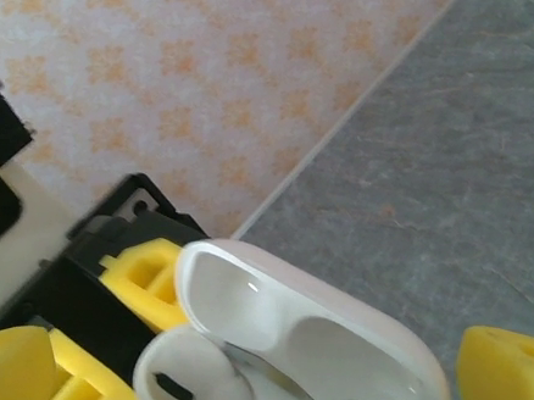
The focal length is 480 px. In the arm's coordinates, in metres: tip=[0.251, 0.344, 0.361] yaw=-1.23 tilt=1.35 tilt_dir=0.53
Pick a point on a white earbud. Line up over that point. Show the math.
White earbud: at (193, 381)
Going straight down, the gripper lands at: (260, 351)
Gap right in the picture ≈ -0.015 m
Gap up in the picture ≈ -0.003 m
Picture right, in the arm's axes = (cos(yaw), sin(yaw)) = (cos(-1.23), sin(-1.23)) = (0.334, -0.942)
Picture up, in the arm's axes = (-sin(yaw), cos(yaw)) = (0.942, 0.334)
Move = gap right · picture right + gap up · picture up = -0.015 · (0.334, -0.942) + (-0.003) · (0.942, 0.334) = (-0.008, 0.013) m
Goal = tip + move = (0.251, 0.344) + (-0.008, 0.013) = (0.243, 0.357) m
Length of the move = √((-0.008)² + 0.013²) = 0.015 m
Lined up before the move (within 0.02 m)? 0.015 < 0.02, so yes
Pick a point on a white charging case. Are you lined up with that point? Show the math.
White charging case: at (359, 361)
Going straight down, the gripper lands at: (260, 351)
Gap right in the picture ≈ 0.019 m
Gap up in the picture ≈ -0.008 m
Picture right, in the arm's axes = (cos(yaw), sin(yaw)) = (cos(-1.23), sin(-1.23)) = (0.334, -0.942)
Picture up, in the arm's axes = (-sin(yaw), cos(yaw)) = (0.942, 0.334)
Move = gap right · picture right + gap up · picture up = 0.019 · (0.334, -0.942) + (-0.008) · (0.942, 0.334) = (-0.001, -0.021) m
Goal = tip + move = (0.251, 0.344) + (-0.001, -0.021) = (0.250, 0.323) m
Length of the move = √((-0.001)² + (-0.021)²) = 0.021 m
Lined up (within 0.02 m)? 0.021 ≥ 0.02, so no
